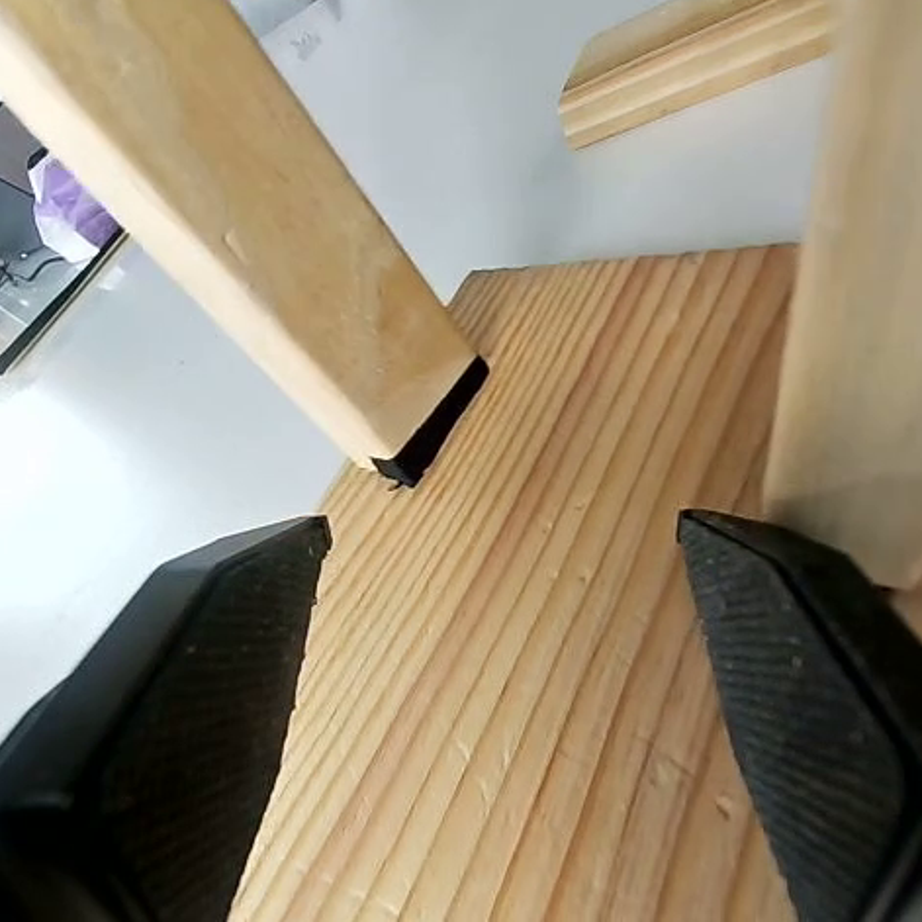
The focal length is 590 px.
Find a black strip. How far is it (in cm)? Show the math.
Pixel: (423, 443)
Endpoints: (389, 476), (483, 384)
Apparent size = √((483 - 389)² + (476 - 384)²) = 132 px
True size ≈ 4.0 cm
Distance from the camera = focal length · true size / apparent size = 590 · 4.0 / 132 = 17.9 cm
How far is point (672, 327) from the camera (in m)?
0.149
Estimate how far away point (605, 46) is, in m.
0.214
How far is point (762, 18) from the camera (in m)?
0.179
